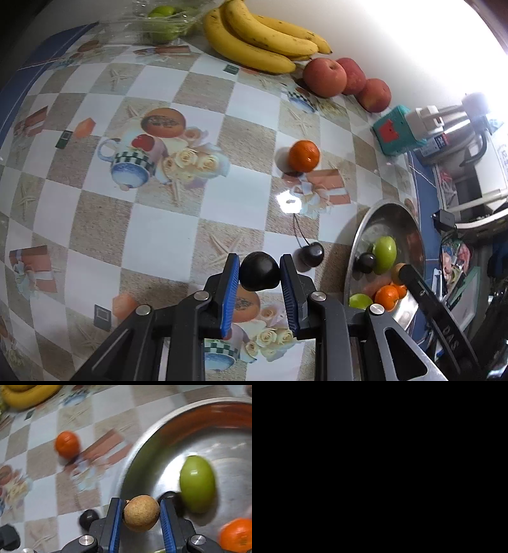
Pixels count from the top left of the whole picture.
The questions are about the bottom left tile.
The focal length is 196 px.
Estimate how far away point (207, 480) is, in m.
0.17
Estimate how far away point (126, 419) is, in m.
0.27
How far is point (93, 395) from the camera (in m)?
0.31
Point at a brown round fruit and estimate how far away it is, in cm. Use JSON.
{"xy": [141, 513], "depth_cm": 11.8}
